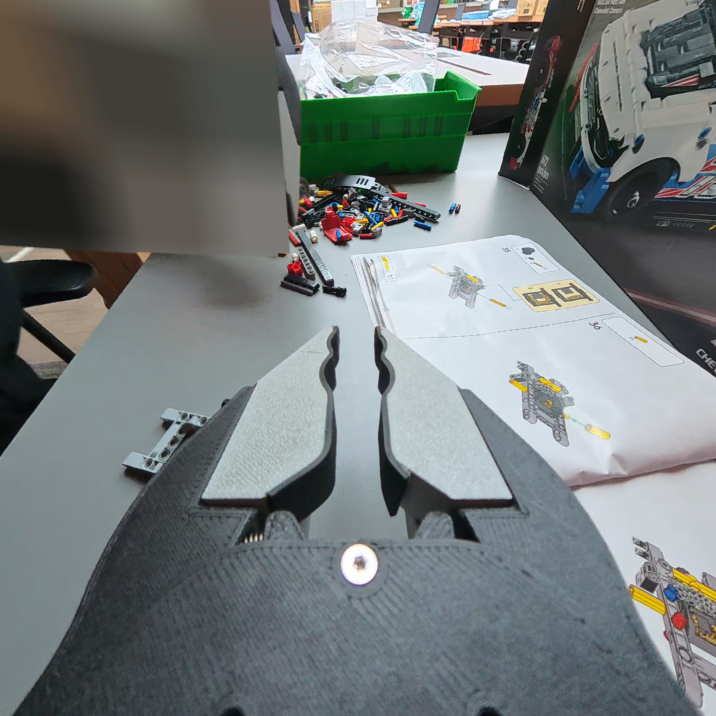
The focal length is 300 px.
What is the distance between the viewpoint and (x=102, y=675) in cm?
3.9

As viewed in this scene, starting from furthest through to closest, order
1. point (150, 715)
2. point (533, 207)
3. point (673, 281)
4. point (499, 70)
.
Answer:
point (499, 70) > point (533, 207) > point (673, 281) > point (150, 715)

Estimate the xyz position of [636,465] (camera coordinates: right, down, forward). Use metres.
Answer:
(0.150, 0.058, 0.162)

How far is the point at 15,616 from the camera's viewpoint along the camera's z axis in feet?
0.456

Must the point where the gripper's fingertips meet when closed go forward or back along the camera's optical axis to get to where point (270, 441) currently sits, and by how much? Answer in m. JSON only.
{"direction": "back", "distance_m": 0.076}

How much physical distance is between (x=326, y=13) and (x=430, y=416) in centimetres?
721.0

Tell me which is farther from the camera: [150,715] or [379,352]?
[379,352]

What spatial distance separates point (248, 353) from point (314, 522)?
140mm

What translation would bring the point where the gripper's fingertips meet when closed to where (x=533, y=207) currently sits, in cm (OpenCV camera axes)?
(23.1, -18.3, 24.1)

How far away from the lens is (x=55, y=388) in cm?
22.8

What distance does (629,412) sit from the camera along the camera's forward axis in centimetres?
18.1

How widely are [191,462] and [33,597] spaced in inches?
6.43

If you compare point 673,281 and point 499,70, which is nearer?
point 673,281

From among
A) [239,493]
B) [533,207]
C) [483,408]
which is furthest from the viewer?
[533,207]

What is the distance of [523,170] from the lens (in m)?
0.433

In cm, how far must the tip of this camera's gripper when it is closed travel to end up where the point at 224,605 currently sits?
12.1

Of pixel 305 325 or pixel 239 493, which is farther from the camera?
pixel 305 325

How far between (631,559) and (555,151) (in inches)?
17.10

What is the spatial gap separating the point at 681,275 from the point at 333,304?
271mm

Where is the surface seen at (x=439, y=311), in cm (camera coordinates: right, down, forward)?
(7.1, -4.0, 26.1)

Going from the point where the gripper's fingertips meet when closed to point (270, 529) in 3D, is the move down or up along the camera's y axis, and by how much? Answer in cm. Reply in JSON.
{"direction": "down", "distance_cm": 4.7}

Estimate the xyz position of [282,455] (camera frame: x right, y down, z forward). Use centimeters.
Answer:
(-1.8, 2.4, 7.3)

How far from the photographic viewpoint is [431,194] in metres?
0.437

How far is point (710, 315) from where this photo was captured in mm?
206

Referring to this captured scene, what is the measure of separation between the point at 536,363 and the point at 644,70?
275 mm

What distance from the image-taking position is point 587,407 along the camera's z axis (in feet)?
0.614

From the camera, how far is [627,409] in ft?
0.598
